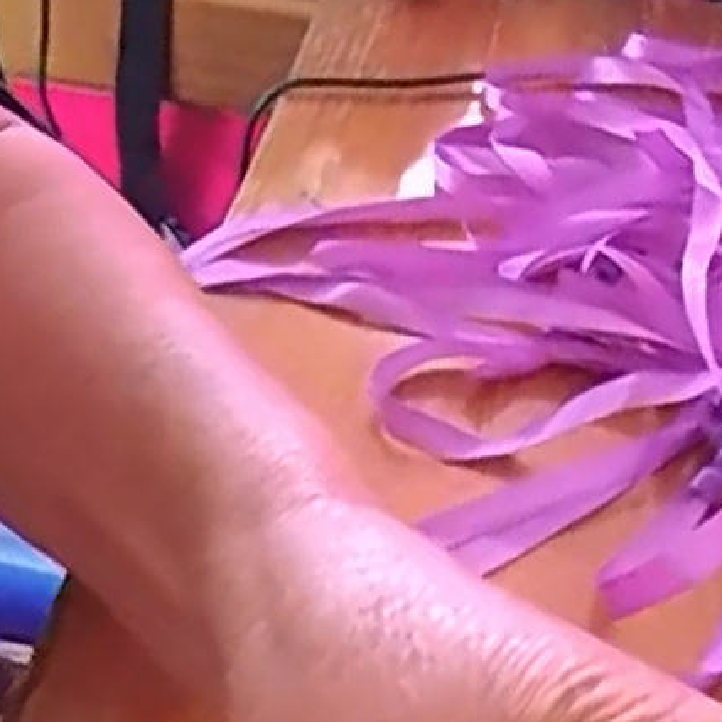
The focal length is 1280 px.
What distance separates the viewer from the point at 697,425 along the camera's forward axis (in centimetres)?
34.5

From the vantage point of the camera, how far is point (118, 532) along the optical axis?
0.237 metres

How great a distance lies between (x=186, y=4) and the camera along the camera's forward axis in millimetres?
660

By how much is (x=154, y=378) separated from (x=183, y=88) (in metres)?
0.456

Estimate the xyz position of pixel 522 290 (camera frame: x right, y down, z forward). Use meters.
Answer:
(0.048, -0.021, 0.380)

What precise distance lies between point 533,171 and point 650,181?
0.130 ft

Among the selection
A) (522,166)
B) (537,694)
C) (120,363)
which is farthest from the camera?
(522,166)

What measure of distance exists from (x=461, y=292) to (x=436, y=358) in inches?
1.02

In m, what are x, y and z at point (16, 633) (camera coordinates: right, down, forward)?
(-0.265, 0.209, 1.037)

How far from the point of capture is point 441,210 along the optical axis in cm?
42.6

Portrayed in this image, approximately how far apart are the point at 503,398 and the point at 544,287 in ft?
0.120

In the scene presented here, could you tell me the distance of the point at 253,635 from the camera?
0.181m

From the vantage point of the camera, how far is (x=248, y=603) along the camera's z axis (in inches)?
7.39

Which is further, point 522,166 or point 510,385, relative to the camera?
point 522,166

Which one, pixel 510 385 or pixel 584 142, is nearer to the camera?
pixel 510 385

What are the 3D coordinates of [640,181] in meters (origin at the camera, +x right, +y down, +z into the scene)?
(0.091, -0.059, 0.412)

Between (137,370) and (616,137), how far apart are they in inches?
9.27

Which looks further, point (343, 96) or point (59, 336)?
point (343, 96)

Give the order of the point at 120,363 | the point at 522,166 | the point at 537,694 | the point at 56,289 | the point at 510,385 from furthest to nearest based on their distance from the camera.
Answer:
the point at 522,166 > the point at 510,385 > the point at 56,289 > the point at 120,363 > the point at 537,694

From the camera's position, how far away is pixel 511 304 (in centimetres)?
37.9

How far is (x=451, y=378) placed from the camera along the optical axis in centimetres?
37.2

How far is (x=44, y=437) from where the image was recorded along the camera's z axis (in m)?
0.266

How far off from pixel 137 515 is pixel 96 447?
0.025 metres
